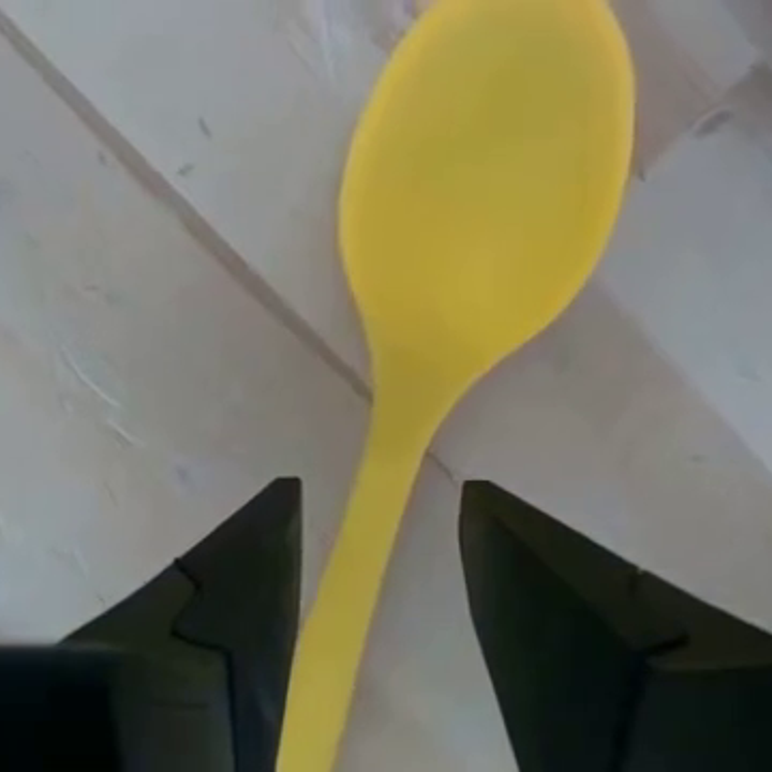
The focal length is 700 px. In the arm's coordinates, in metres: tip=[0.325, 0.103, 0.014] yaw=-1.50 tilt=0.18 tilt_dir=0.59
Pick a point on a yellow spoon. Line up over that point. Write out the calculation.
Yellow spoon: pixel (492, 146)
Spot straight below the gripper: (387, 473)
Gap right in the image ≈ 0.015 m
Gap up in the image ≈ 0.056 m
Image right, in the arm's axes = (cos(yaw), sin(yaw)) = (cos(-1.50), sin(-1.50)) = (0.071, -0.997)
Image up, in the arm's axes = (-sin(yaw), cos(yaw)) = (0.997, 0.071)
Move = gap right × image right + gap up × image up = 0.015 × (0.071, -0.997) + 0.056 × (0.997, 0.071) = (0.057, -0.011) m
New position = tip + move = (0.325, 0.103) + (0.057, -0.011) = (0.382, 0.092) m
Length of the move = √(0.057² + (-0.011)²) = 0.058 m
Lined up to begin with (within 0.02 m)? 0.058 ≥ 0.02, so no
